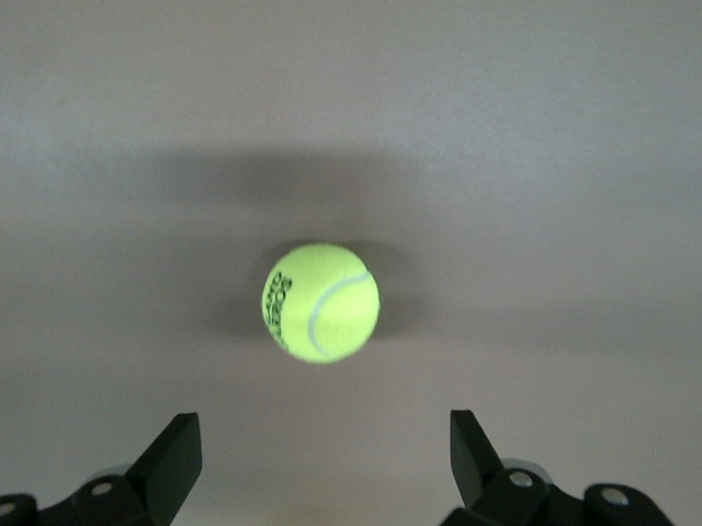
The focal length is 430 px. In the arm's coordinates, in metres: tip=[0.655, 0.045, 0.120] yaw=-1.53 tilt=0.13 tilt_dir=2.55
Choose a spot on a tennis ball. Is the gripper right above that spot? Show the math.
Tennis ball: at (320, 304)
Spot straight below the gripper: (340, 353)
Offset right in the image: about -0.009 m
Offset up in the image: about 0.029 m
Image right, in the arm's axes = (cos(yaw), sin(yaw)) = (cos(-1.53), sin(-1.53)) = (0.041, -0.999)
Image up, in the arm's axes = (-sin(yaw), cos(yaw)) = (0.999, 0.041)
Move = offset right * image right + offset up * image up = -0.009 * (0.041, -0.999) + 0.029 * (0.999, 0.041) = (0.029, 0.010) m
Target = tip + move = (0.655, 0.045) + (0.029, 0.010) = (0.684, 0.055) m
Length of the move = sqrt(0.029^2 + 0.010^2) = 0.031 m
Lined up (within 0.02 m)? 0.031 >= 0.02, so no
